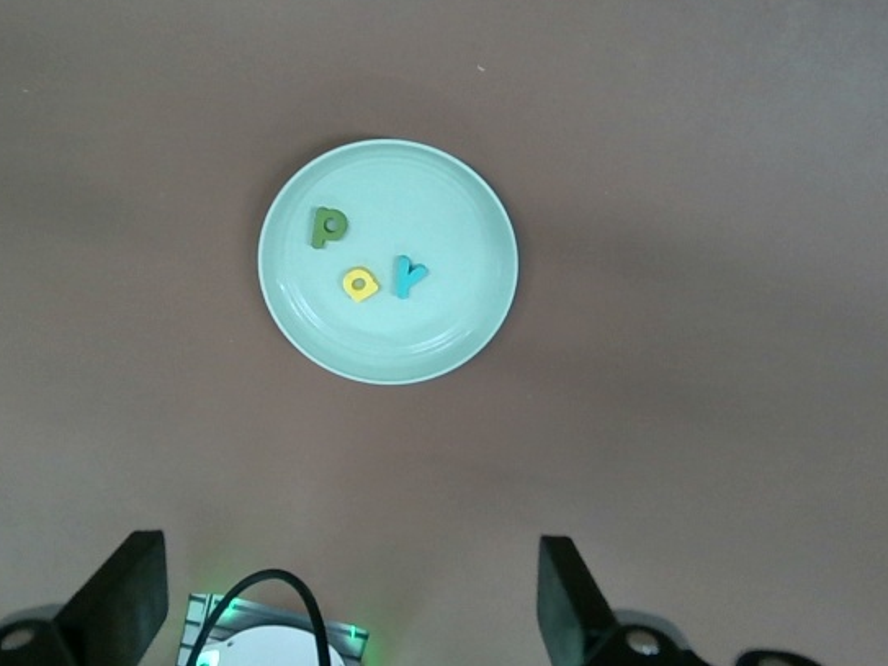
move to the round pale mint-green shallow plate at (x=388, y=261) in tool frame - Right: 0.00 m, then up: 0.07 m, then forward: 0.35 m
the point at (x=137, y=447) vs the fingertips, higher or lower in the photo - Higher
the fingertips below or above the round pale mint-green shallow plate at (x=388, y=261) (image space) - Below
